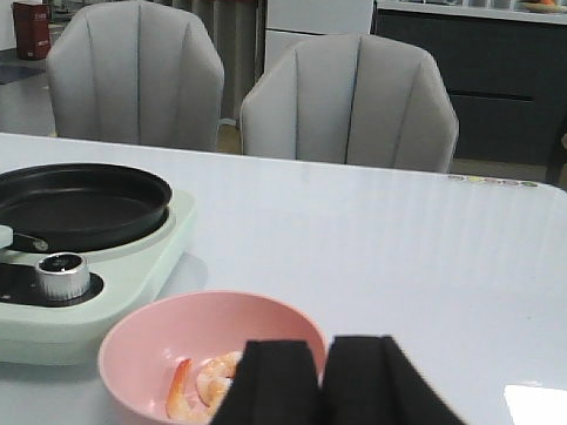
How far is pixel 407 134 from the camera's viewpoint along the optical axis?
1.27m

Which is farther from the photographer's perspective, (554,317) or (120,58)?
(120,58)

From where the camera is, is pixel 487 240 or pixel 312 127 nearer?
pixel 487 240

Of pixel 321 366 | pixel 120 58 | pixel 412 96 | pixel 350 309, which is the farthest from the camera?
pixel 120 58

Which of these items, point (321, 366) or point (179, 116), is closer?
point (321, 366)

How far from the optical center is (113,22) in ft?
5.68

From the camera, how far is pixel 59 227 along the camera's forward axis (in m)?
0.49

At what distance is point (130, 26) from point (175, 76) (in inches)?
7.70

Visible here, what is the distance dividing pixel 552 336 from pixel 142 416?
35.8cm

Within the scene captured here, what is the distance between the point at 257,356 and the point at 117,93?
176.5 centimetres

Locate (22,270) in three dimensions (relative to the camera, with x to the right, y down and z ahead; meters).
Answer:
(-0.180, 0.040, 0.410)

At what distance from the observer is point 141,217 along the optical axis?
0.46 metres

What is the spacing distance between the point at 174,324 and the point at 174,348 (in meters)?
0.01

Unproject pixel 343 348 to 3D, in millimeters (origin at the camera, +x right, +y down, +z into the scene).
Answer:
(11, 26, 109)

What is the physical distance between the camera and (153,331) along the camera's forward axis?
1.222 feet

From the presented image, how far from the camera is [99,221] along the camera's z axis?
1.662 feet

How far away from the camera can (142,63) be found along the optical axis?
1.77 m

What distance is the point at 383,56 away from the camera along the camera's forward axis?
131.9 cm

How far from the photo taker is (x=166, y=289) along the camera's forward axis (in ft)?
1.68

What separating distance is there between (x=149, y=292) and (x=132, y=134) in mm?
1467

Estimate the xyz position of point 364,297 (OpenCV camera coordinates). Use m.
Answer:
(0.074, 0.078, 0.527)

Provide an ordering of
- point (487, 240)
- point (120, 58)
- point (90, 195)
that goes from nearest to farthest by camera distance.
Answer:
point (90, 195) → point (487, 240) → point (120, 58)

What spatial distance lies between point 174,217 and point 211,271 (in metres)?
0.07
